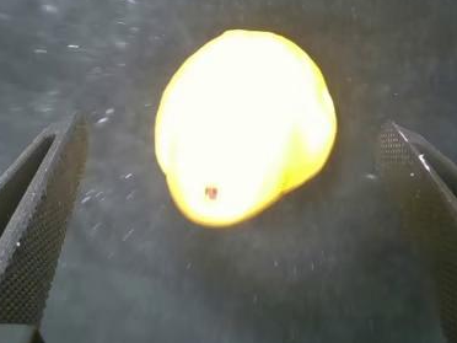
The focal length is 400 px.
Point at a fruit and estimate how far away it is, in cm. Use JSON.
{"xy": [243, 129], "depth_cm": 12.5}
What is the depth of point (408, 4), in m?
0.170
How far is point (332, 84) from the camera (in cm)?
18.1
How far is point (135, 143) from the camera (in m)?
0.197
